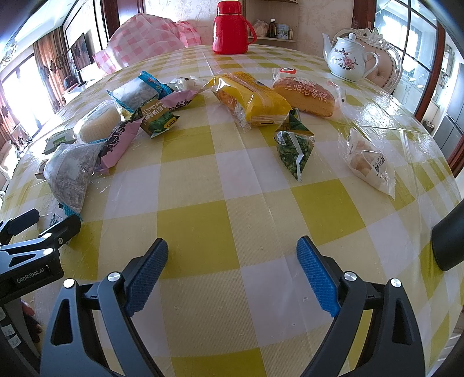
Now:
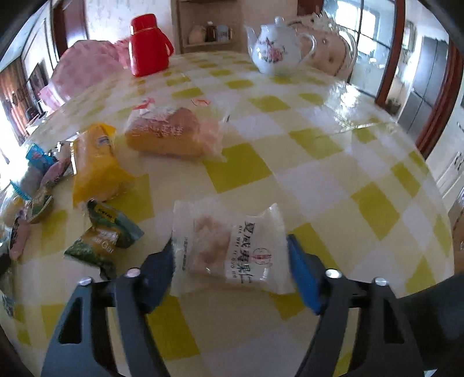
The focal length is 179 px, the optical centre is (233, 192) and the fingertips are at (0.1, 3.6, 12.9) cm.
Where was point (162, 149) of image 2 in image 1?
[301, 106]
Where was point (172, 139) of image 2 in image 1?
[317, 100]
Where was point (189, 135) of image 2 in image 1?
[331, 101]
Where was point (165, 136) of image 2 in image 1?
[313, 96]
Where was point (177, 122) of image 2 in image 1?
[320, 89]
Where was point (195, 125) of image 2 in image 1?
[332, 96]
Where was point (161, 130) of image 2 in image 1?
[312, 91]
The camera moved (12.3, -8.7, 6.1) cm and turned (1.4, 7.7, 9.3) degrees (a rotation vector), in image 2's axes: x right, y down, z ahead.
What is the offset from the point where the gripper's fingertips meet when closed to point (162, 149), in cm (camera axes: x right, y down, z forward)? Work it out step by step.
Match in image 1: (301, 106)
Lens distortion: too large to triangulate
Depth ≈ 16.6 cm
Right of the camera ≈ -7.2 cm
Down from the camera ≈ -4.4 cm
From the fingertips = (right, down, depth) − fingertips = (-7.2, -4.4, 16.6) − (0.1, 3.6, 12.9) = (-7.3, -8.0, 3.7) cm
Between the fingers? no
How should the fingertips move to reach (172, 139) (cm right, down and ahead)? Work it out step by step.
Match in image 1: (317, 100)
Lens distortion: too large to triangulate
Depth ≈ 15.4 cm
Right of the camera ≈ -5.7 cm
Down from the camera ≈ -4.9 cm
From the fingertips = (right, down, depth) − fingertips = (-5.7, -4.9, 15.4) − (0.1, 3.6, 12.9) = (-5.8, -8.5, 2.5) cm
Between the fingers? no
